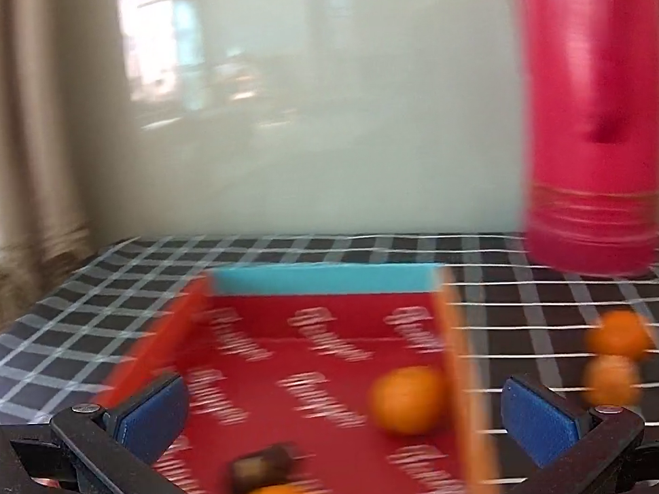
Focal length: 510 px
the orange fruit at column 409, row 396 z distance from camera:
25 cm
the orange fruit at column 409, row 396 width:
4 cm
